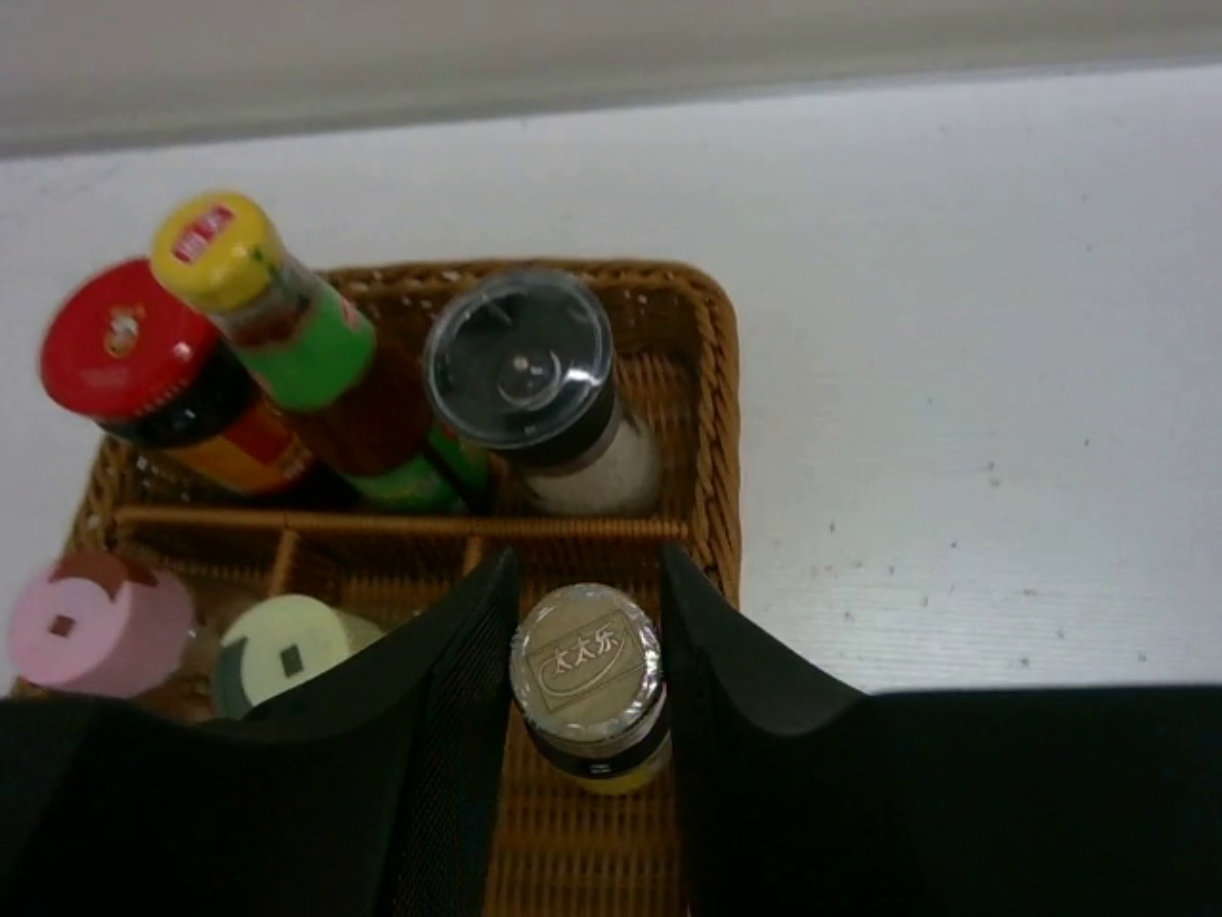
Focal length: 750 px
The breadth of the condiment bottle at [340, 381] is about 0.041m.
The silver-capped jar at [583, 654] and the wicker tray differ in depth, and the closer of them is the silver-capped jar.
